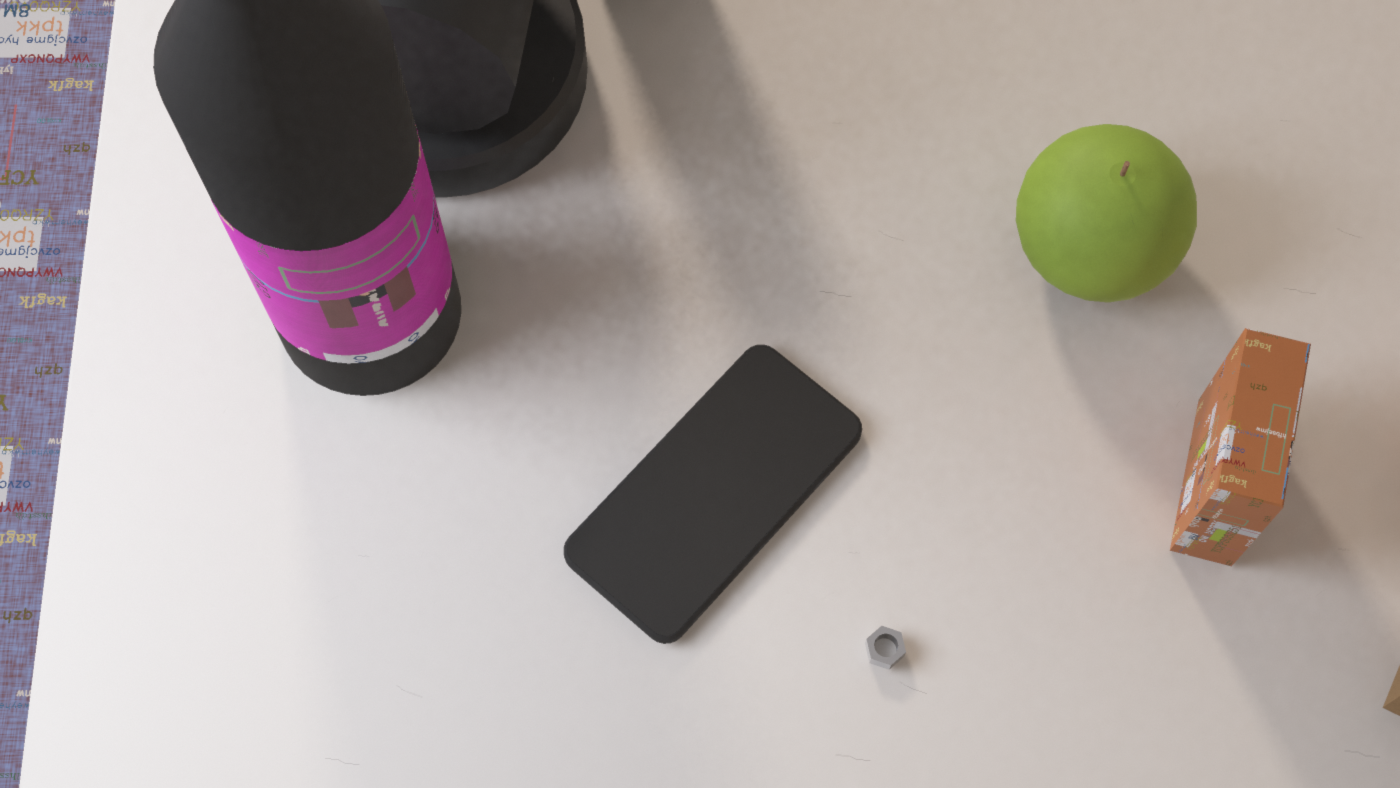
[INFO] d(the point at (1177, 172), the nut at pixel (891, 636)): 24.8 centimetres
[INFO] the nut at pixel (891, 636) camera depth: 87.0 centimetres
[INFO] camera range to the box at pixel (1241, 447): 82.0 centimetres
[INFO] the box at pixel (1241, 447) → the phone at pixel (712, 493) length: 23.5 centimetres
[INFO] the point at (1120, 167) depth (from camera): 87.9 centimetres
